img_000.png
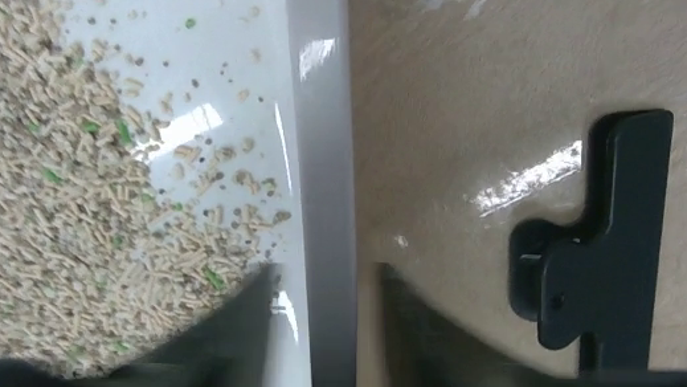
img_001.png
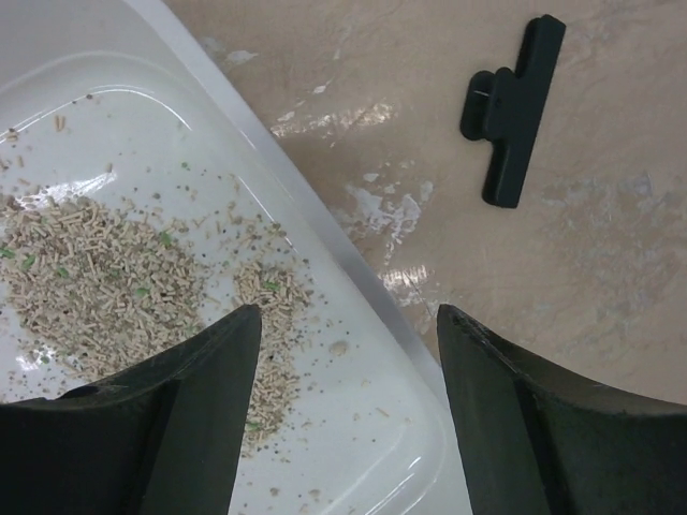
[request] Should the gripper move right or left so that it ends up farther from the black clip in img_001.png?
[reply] Left.
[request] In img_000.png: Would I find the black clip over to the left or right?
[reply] Right.
